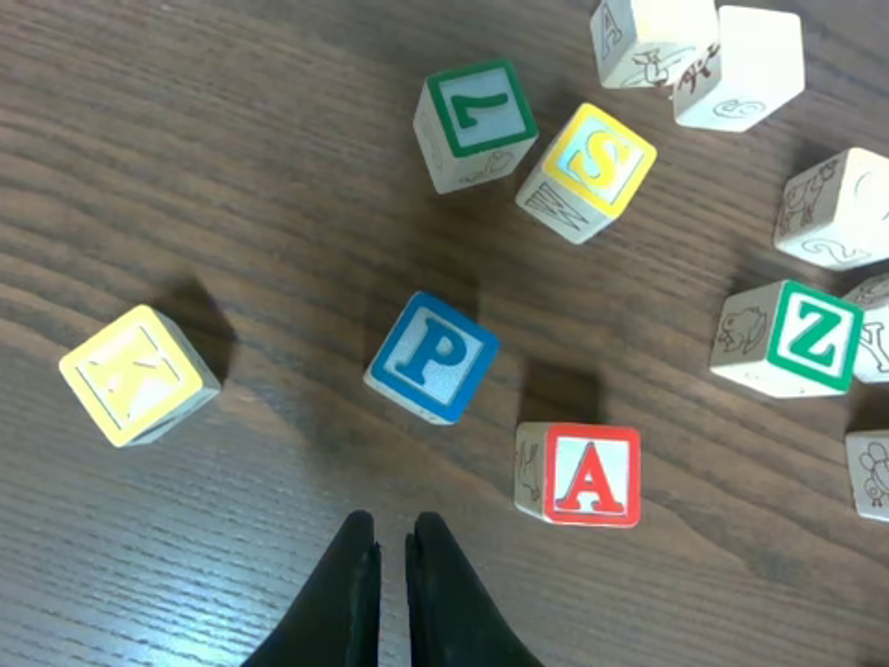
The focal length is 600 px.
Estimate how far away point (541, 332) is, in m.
0.215
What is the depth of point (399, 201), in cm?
21.7
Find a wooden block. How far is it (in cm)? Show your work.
Location: (589, 175)
Endpoints: (552, 229), (623, 125)
Apparent size = √((623 − 552)² + (229 − 125)²) = 126 px
True size ≈ 4.1 cm
Distance from the camera = focal length × true size / apparent size = 600 × 4.1 / 126 = 19.5 cm
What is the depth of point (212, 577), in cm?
19.3
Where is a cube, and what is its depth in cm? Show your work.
Location: (473, 117)
Endpoints: (458, 69), (490, 179)
Apparent size = √((490 − 458)² + (179 − 69)²) = 115 px
True size ≈ 3.8 cm
Distance from the camera = focal length × true size / apparent size = 600 × 3.8 / 115 = 19.8 cm
